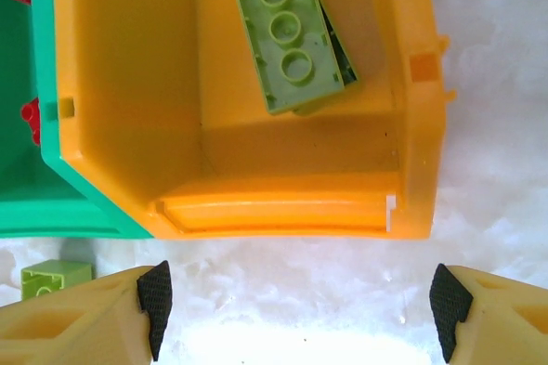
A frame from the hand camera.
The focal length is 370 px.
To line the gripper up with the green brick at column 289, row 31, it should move 0.4 centimetres left and 5.0 centimetres up.
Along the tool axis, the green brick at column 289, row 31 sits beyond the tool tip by 8.5 centimetres.
